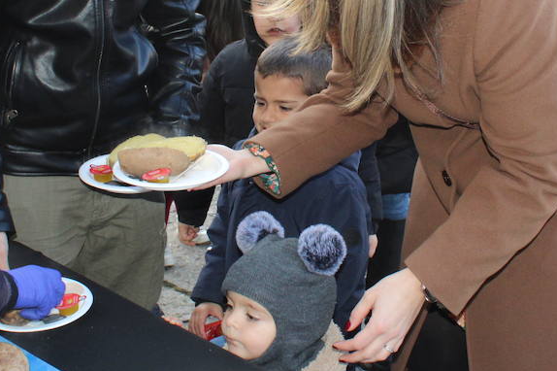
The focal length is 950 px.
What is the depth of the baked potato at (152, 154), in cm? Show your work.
Edges: (111, 151), (201, 156)
Physical span ~ 21.2 cm
Span in the image = sqrt((201 - 111)**2 + (156 - 151)**2) = 90 px
Depth = focal length * physical span / span in the image = 950 * 21.2 / 90 = 223.8 cm
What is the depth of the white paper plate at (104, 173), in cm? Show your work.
Edges: (78, 170), (149, 190)
Physical span ~ 17.4 cm
Span in the image = sqrt((149 - 78)**2 + (190 - 170)**2) = 74 px
Depth = focal length * physical span / span in the image = 950 * 17.4 / 74 = 223.4 cm
